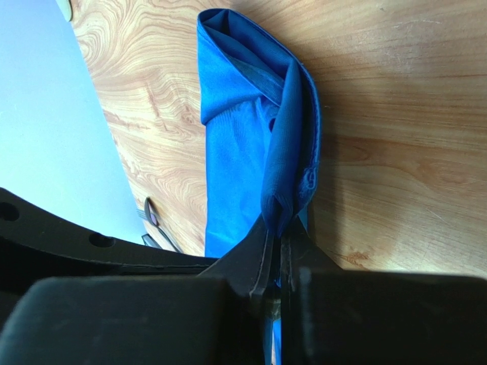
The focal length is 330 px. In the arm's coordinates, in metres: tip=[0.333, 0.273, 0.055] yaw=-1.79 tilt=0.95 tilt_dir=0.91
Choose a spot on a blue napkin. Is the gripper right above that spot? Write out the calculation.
Blue napkin: pixel (259, 104)
Where the gripper would land: (336, 189)
Error right in the image ≈ -0.053 m
Error up in the image ≈ 0.035 m
Image right, in the arm's axes = (cos(yaw), sin(yaw)) = (cos(-1.79), sin(-1.79)) = (-0.217, -0.976)
Image up, in the arm's axes = (-sin(yaw), cos(yaw)) = (0.976, -0.217)
Move = error right · image right + error up · image up = -0.053 · (-0.217, -0.976) + 0.035 · (0.976, -0.217) = (0.046, 0.044) m
Target = tip + move = (0.333, 0.273) + (0.046, 0.044) = (0.379, 0.317) m
Length of the move = √(0.046² + 0.044²) = 0.064 m
Lined up (within 0.02 m)? 0.064 ≥ 0.02, so no
